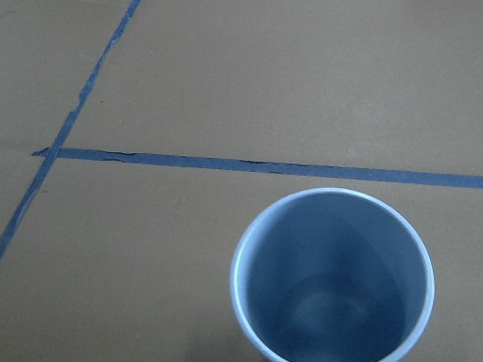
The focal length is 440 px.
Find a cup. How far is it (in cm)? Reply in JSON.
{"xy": [330, 280], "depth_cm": 25.6}
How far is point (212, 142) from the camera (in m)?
0.35
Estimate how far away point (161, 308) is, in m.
0.28
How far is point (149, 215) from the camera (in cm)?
32.1
